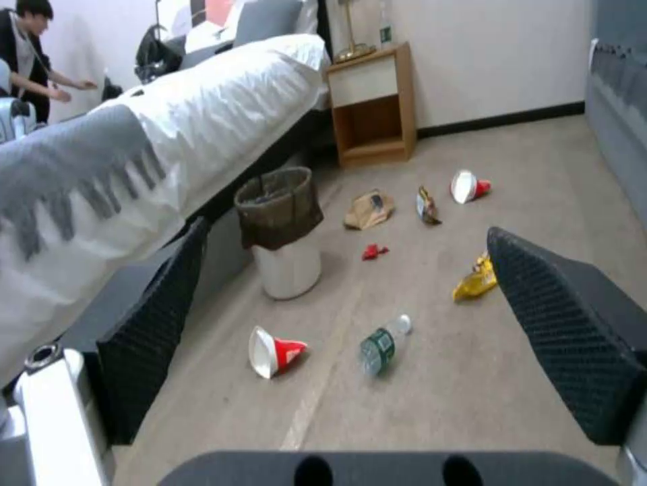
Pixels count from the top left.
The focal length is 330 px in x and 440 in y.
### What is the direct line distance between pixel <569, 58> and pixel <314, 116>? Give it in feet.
4.1

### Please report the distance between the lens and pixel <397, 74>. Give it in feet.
5.3

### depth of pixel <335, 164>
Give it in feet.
6.7

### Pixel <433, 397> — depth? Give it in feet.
2.2

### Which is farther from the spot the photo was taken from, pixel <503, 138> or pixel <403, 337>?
pixel <503, 138>

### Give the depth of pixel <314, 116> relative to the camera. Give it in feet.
5.7

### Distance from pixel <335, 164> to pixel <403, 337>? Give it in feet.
4.4

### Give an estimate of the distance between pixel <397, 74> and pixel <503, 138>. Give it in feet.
1.9

